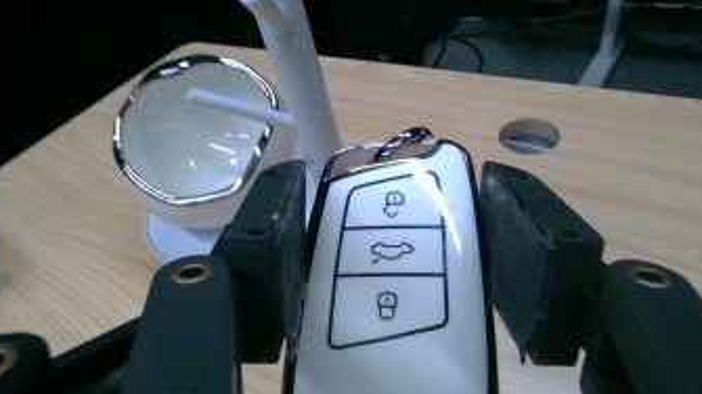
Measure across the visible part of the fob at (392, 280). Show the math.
Real size ≈ 3.5 cm
Endpoints: (309, 280), (485, 280)
Size in pixels = 485 − 309 = 176 px
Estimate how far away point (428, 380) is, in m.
0.080
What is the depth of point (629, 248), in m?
0.292
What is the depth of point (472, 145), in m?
0.396
